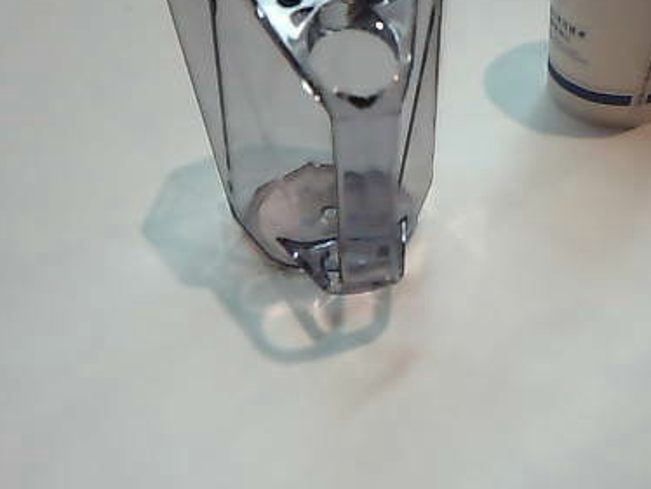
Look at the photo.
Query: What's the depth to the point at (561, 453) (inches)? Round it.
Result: From the viewpoint of this photo, the point at (561, 453) is 8in away.
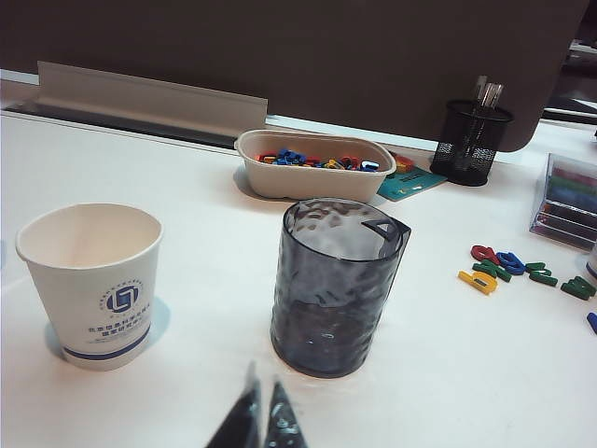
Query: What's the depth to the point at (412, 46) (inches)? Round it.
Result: From the viewpoint of this photo, the point at (412, 46) is 24in away.
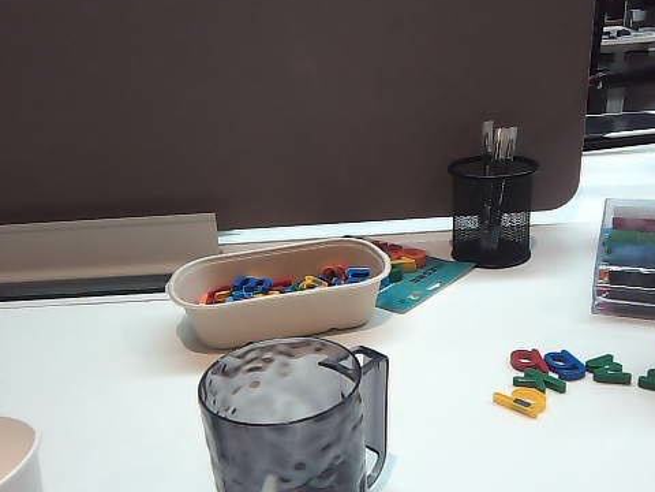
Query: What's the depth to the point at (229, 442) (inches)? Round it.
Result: From the viewpoint of this photo, the point at (229, 442) is 10in away.
